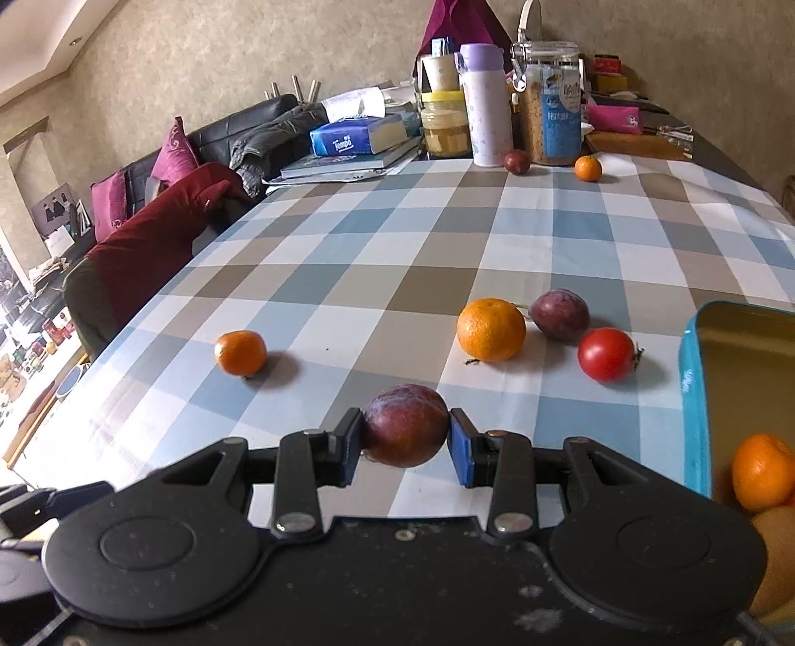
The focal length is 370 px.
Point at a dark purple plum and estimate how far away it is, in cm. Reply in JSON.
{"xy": [405, 425], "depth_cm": 12.4}
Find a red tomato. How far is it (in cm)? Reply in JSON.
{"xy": [606, 355], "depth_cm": 19.2}
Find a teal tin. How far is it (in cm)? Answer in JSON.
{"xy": [695, 397], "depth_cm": 15.2}
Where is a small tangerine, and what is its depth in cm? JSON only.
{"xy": [588, 168], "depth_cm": 41.8}
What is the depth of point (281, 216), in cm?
51.9
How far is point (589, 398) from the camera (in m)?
0.203
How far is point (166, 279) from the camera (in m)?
0.513
